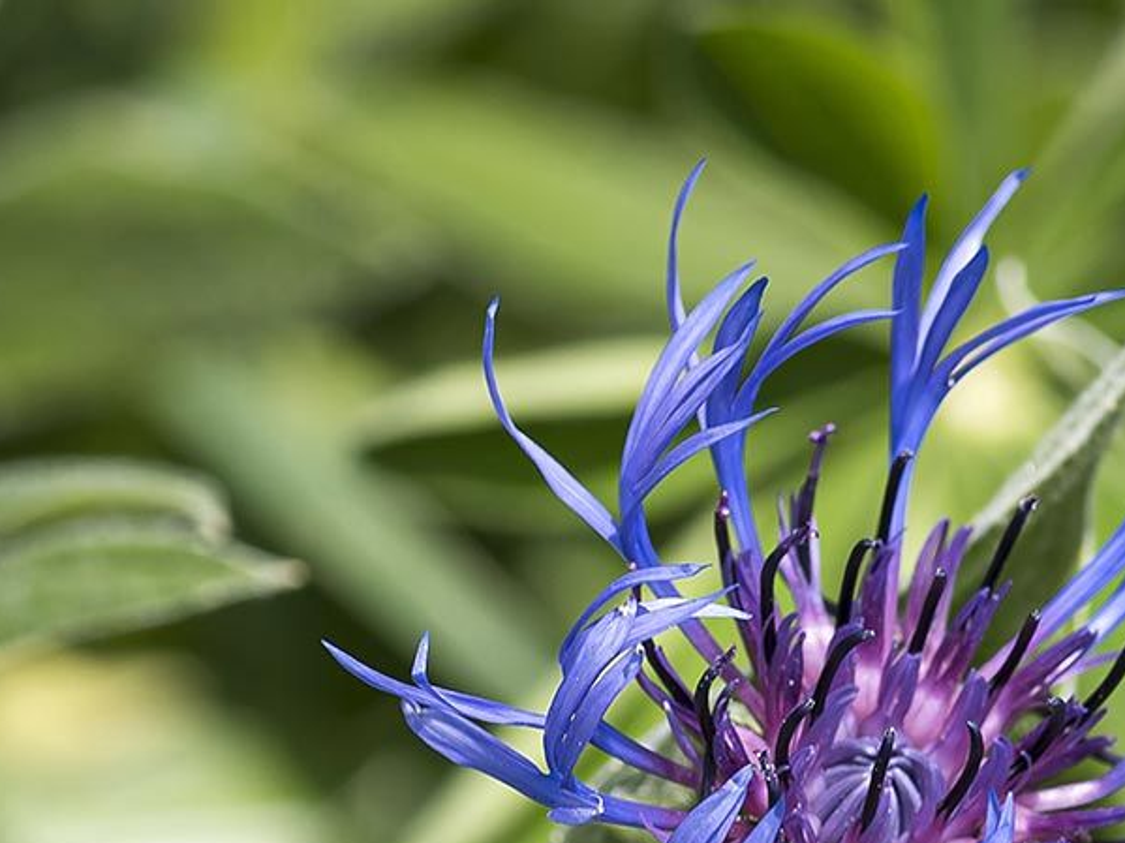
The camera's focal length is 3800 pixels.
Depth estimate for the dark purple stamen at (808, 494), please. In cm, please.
20.9
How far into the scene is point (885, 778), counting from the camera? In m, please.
0.199
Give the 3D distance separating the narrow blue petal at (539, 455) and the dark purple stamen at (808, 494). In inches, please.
0.9
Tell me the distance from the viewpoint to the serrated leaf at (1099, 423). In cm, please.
20.5
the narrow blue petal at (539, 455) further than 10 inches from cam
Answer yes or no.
No
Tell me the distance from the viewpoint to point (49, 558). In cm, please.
24.0
